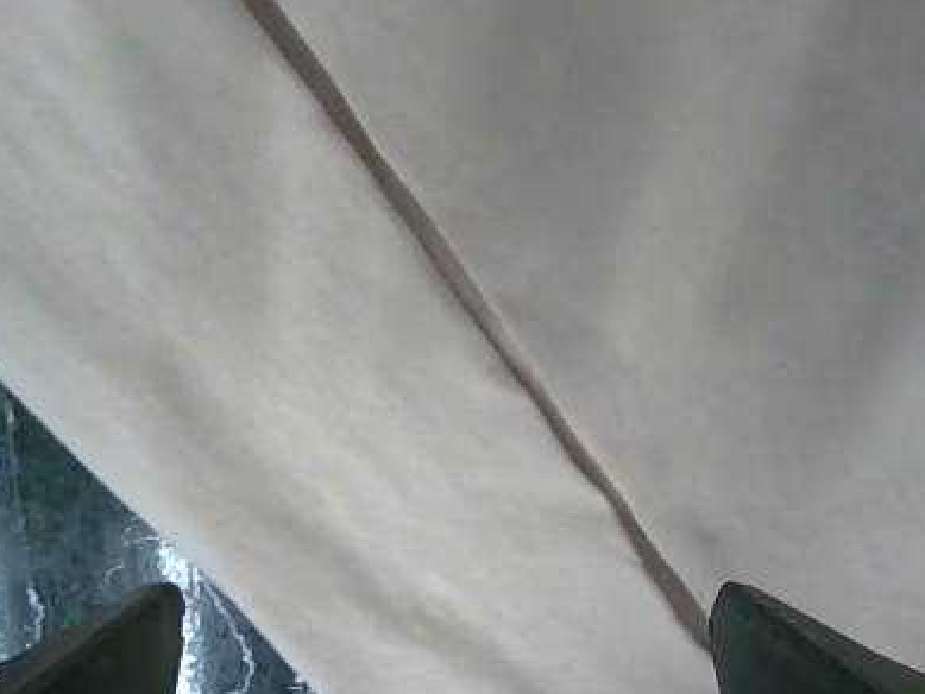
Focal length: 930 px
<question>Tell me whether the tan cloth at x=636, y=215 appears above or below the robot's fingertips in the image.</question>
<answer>Above.</answer>
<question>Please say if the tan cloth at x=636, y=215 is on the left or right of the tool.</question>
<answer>Right.</answer>
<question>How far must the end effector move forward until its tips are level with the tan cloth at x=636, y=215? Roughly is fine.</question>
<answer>About 7 cm.</answer>
